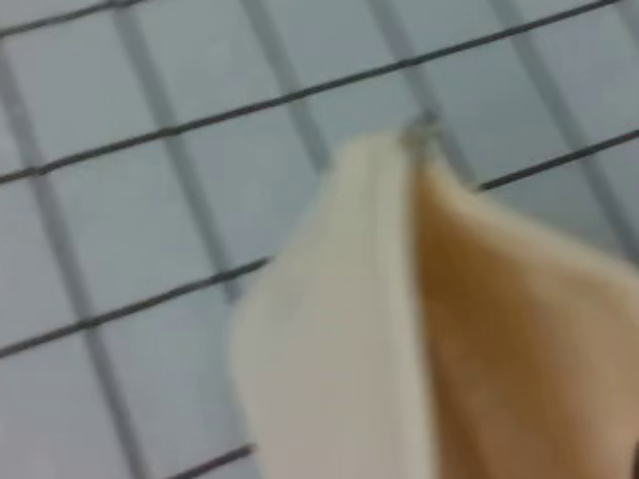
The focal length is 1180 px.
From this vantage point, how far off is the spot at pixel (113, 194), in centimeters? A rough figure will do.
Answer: 35
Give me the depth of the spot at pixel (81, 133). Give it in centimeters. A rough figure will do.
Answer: 36
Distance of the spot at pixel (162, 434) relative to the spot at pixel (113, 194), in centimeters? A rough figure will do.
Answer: 8
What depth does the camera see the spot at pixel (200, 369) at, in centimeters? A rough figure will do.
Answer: 33
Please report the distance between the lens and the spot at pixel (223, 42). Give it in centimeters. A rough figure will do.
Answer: 38
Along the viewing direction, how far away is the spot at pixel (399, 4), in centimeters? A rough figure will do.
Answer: 40
